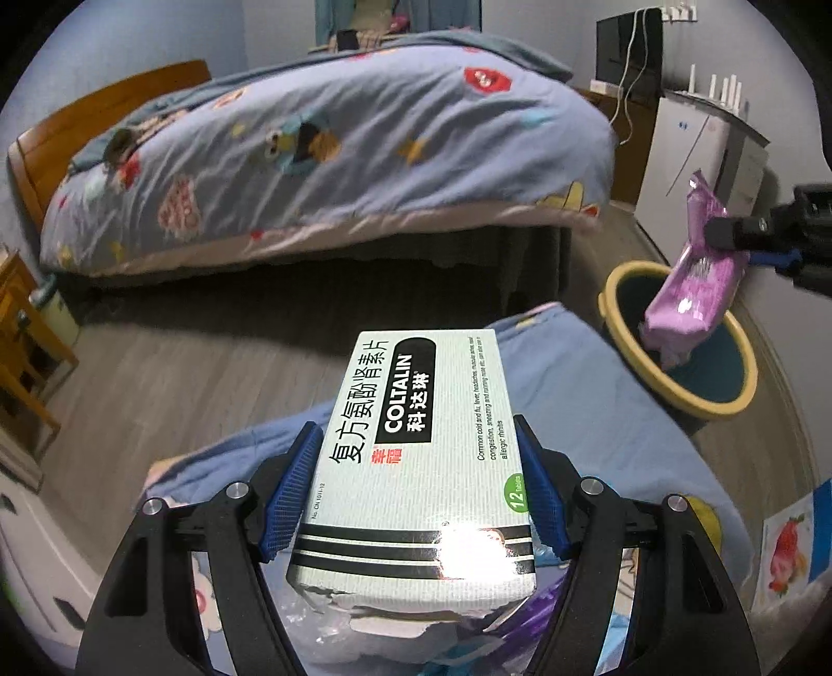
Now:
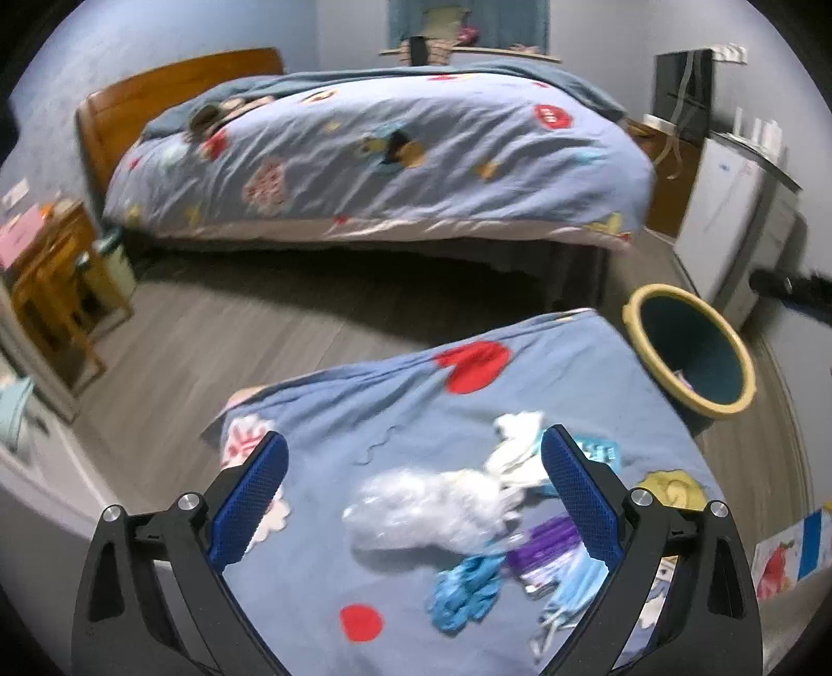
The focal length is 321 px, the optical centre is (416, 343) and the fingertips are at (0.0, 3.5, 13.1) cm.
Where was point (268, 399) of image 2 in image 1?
[180, 476]
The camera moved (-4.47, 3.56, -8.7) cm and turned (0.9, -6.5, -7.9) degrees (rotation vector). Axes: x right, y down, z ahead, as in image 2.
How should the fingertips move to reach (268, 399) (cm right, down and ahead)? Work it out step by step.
In image 1: (180, 476)
Lens distortion: too large to triangulate
Depth by eye ~ 33.1 cm
Right of the camera ~ -16.7 cm
Down from the camera ~ 6.3 cm
From the fingertips = (right, down, depth) - fingertips = (-16.7, 6.3, 33.1) - (0.0, 3.5, 13.1) = (-16.7, 2.8, 20.0) cm
Between the fingers? no
